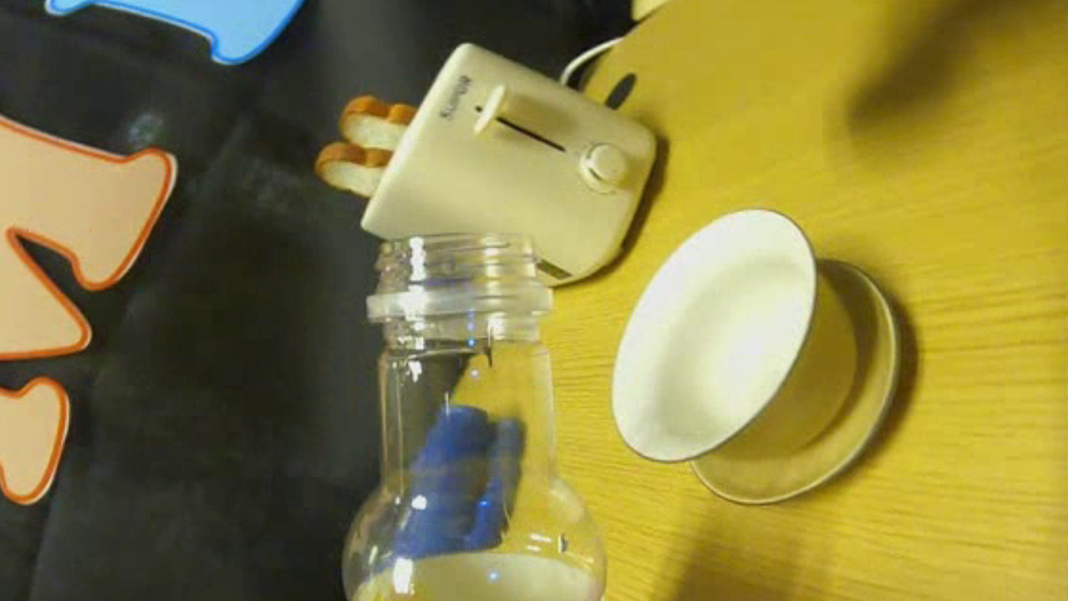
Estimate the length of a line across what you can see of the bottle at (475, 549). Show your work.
True size ≈ 5.0 cm
Endpoints: (346, 549), (601, 549)
Size in the image = 601 − 346 = 255 px
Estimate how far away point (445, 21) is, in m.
0.507
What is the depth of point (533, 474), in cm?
11.2
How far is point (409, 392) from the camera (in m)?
0.110
